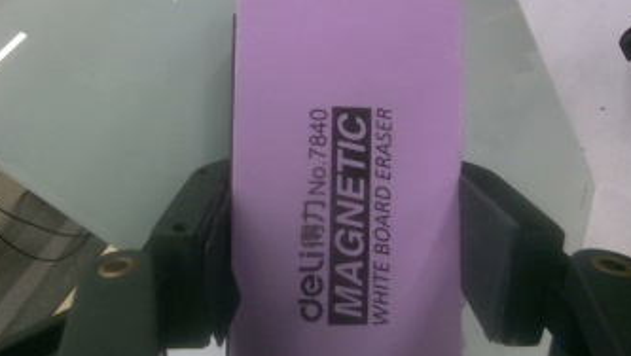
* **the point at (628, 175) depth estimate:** 30.3 cm.
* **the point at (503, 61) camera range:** 21.2 cm.
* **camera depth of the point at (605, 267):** 6.7 cm.
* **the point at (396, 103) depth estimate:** 8.7 cm.
